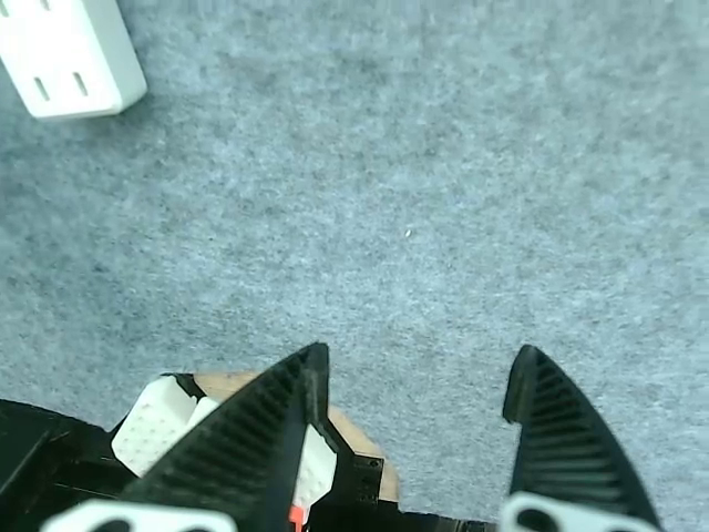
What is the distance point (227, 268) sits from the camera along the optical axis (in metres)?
0.19

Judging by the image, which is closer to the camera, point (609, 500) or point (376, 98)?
point (609, 500)

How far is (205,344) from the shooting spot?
216mm

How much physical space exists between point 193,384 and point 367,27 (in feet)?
0.57

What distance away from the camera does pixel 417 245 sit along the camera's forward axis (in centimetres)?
17.6

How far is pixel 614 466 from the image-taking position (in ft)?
0.28

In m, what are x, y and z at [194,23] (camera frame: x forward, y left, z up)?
(0.145, 0.050, 0.070)

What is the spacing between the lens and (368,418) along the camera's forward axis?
0.755 ft

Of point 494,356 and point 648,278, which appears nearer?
point 648,278

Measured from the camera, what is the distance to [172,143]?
0.547 ft

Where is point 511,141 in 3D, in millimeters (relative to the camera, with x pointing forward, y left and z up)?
(152, -44, 38)

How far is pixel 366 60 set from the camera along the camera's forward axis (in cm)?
14.4

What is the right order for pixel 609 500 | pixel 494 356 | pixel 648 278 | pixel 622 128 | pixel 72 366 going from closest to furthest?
pixel 609 500, pixel 622 128, pixel 648 278, pixel 494 356, pixel 72 366

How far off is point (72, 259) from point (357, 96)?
134 mm

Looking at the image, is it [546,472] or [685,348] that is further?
[685,348]

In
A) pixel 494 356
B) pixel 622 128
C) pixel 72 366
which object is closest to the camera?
pixel 622 128

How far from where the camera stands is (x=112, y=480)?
0.28 m

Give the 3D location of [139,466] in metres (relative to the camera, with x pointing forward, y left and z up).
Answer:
(0.250, 0.114, -0.099)

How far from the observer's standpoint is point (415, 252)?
0.583ft

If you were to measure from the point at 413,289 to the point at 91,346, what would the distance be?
14.8 centimetres

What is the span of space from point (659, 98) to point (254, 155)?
0.12 metres

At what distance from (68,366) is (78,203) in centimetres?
9.3

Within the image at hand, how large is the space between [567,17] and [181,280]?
16.0 centimetres
